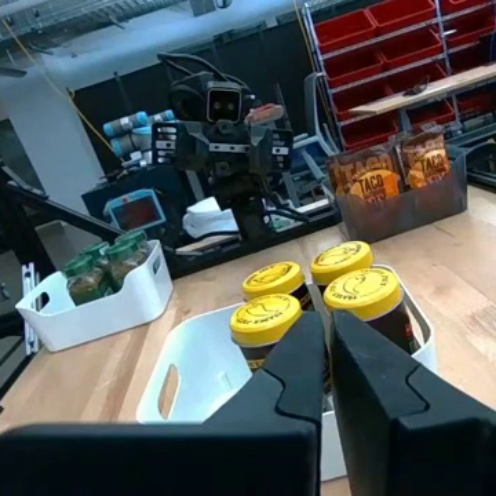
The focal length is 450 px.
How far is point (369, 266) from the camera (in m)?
0.327
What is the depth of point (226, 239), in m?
0.851
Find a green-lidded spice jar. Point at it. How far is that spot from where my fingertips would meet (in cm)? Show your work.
Where the fingertips would meet: pixel (324, 328), depth ≈ 10.9 cm
Green-lidded spice jar: pixel (90, 288), depth ≈ 60.8 cm
Forward = object depth - fingertip depth = 60.8 - 10.9 = 49.9 cm
Right of the fingertips ≈ -27.1 cm
Down from the fingertips ≈ 3.2 cm
Distance = sqrt(forward^2 + right^2 + down^2) = sqrt(49.9^2 + (-27.1)^2 + 3.2^2) = 56.9 cm
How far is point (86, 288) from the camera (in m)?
0.607
